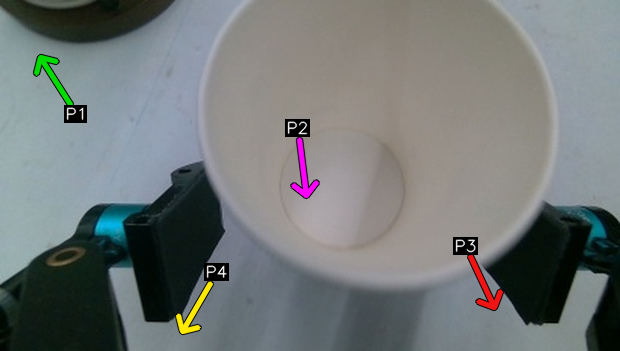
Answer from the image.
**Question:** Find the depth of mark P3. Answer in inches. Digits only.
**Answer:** 5.0

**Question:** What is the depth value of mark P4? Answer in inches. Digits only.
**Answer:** 5.0

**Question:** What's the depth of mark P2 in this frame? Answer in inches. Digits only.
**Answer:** 5.5

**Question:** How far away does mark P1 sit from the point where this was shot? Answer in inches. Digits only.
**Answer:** 6.3

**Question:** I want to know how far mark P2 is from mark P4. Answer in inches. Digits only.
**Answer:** 2.9

